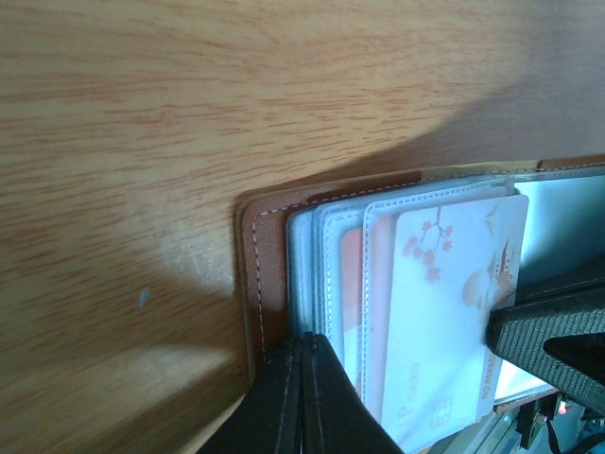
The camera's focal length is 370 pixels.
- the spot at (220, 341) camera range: 3.3 inches
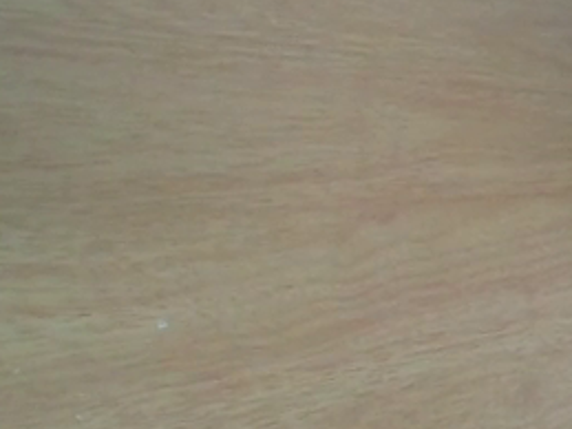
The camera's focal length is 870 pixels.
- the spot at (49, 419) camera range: 11.6 inches
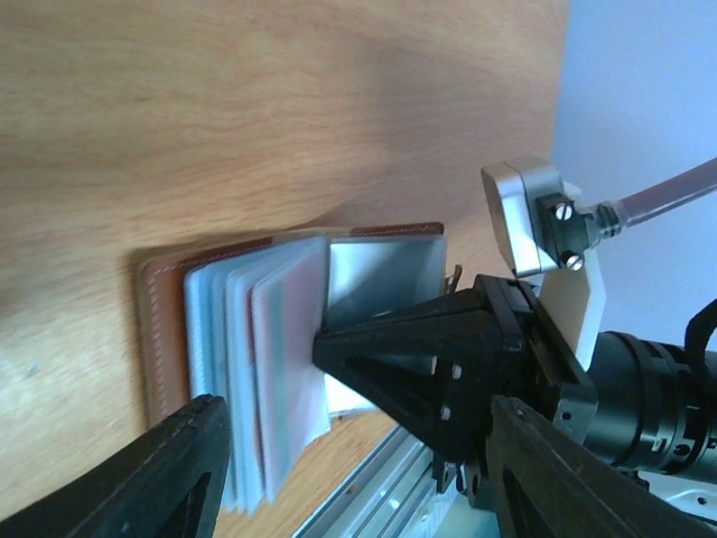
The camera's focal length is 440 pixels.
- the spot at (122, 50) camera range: 4.6 inches
